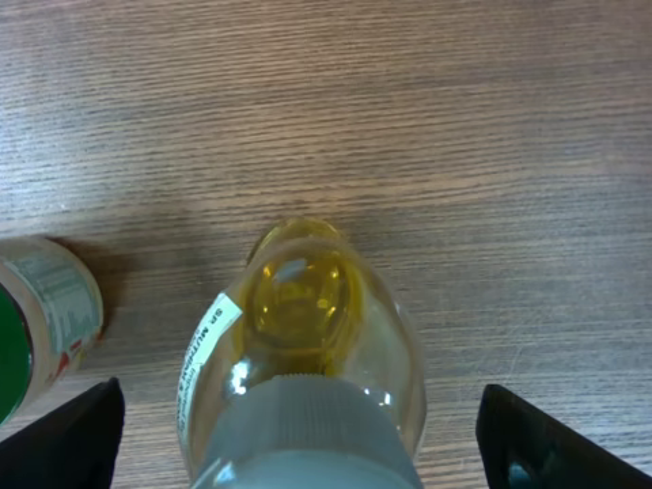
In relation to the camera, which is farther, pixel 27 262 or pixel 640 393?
pixel 640 393

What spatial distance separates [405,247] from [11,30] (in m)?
0.20

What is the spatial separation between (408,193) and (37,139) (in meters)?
0.17

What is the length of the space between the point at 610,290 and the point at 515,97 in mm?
102

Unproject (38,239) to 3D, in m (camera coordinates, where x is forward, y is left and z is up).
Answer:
(0.183, 0.125, 0.002)

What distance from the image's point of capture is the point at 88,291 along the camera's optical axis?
182mm

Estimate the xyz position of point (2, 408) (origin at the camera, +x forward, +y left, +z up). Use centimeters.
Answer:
(12.8, 9.9, -5.0)

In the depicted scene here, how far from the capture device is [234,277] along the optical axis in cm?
20.2

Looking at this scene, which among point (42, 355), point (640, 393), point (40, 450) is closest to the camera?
point (40, 450)

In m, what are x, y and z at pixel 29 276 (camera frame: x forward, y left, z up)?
(0.150, 0.106, -0.011)

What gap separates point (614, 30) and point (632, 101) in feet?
0.11

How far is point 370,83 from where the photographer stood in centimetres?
19.7

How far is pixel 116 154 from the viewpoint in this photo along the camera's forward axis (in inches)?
7.56

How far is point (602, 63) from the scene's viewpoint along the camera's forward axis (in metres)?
0.20

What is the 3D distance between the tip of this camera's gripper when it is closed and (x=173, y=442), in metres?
0.15

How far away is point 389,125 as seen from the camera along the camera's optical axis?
0.20 m

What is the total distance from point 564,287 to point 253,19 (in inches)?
7.41

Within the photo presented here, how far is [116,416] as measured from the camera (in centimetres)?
9.0

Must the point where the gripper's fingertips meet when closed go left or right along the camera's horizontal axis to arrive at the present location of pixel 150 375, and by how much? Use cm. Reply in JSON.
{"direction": "left", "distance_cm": 7.8}

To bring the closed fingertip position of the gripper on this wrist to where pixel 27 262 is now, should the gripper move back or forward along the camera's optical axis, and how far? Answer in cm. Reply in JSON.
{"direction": "forward", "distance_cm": 6.0}

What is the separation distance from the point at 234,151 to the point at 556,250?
0.16 meters

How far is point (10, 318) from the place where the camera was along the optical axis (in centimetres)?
13.2

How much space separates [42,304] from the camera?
148 mm

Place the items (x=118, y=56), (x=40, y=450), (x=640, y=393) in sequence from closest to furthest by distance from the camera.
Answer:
(x=40, y=450) → (x=118, y=56) → (x=640, y=393)

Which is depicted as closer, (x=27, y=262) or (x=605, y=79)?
(x=27, y=262)

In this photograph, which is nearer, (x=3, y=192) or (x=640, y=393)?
(x=3, y=192)

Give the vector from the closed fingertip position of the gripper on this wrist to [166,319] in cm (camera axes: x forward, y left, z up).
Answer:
(10.7, 6.9, -0.1)
